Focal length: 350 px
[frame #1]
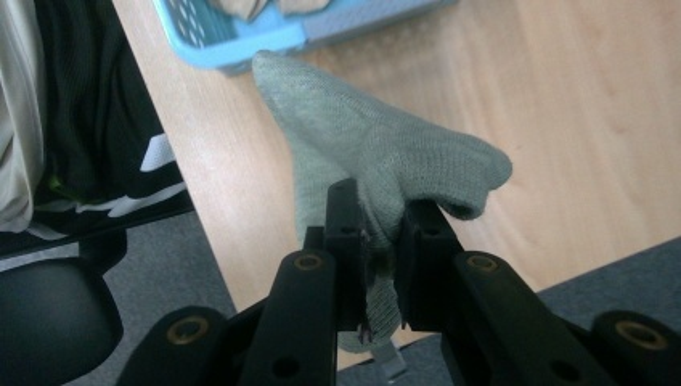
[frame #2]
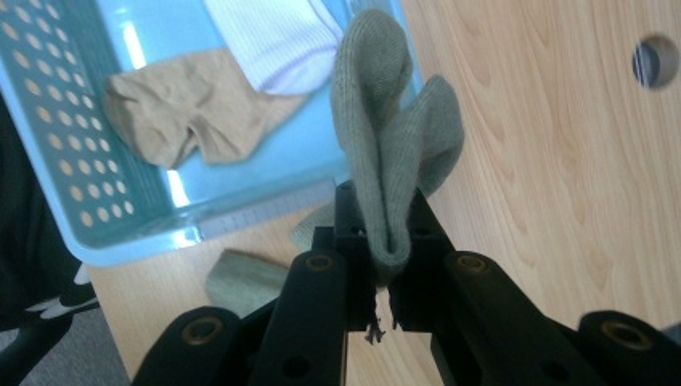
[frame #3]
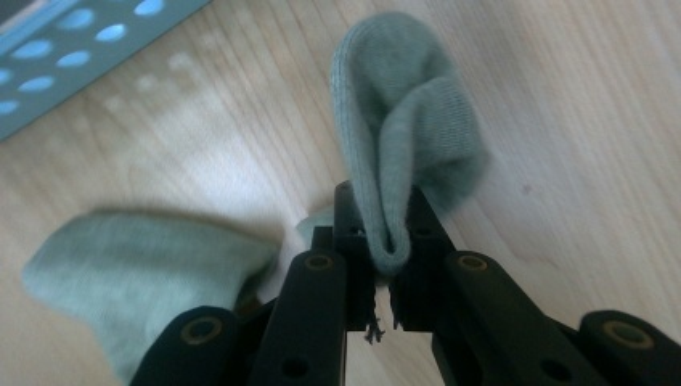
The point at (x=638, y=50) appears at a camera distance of 0.133 meters.
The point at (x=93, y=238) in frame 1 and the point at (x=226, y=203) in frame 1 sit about 0.317 meters from each other.
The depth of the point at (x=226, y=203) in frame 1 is 0.264 meters.
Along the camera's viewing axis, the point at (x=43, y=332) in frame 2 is 0.444 meters out.
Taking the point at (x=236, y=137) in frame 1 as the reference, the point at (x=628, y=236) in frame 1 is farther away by 0.049 meters.
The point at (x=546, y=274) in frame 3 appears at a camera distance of 0.148 meters.
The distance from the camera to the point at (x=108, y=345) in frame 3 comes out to 0.105 meters.
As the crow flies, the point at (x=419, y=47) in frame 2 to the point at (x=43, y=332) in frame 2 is 0.558 meters.
